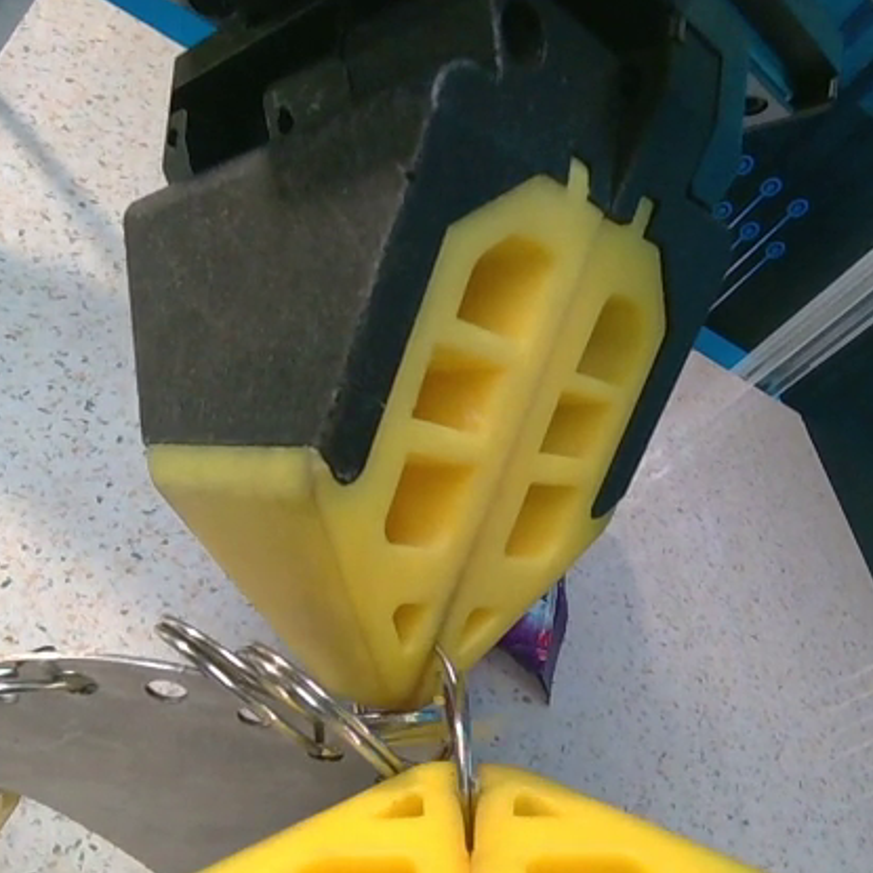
distance from fingertips to the metal plate located at (169,777) in centimetres? Reply in plain English.
The distance separating the metal plate located at (169,777) from the fingertips is 5.0 centimetres.
How far ahead of the fingertips is the purple snack packet located at (533,642), measured along the gripper's pointing direction in centimetres? Reply in plain English.
The forward distance from the fingertips along the gripper's axis to the purple snack packet located at (533,642) is 23.3 centimetres.
Give me the side offset to the purple snack packet located at (533,642), measured from the fingertips. Answer in centimetres. Reply in plain English.
Laterally, the purple snack packet located at (533,642) lies away from the gripper tips by 3.0 centimetres to the right.
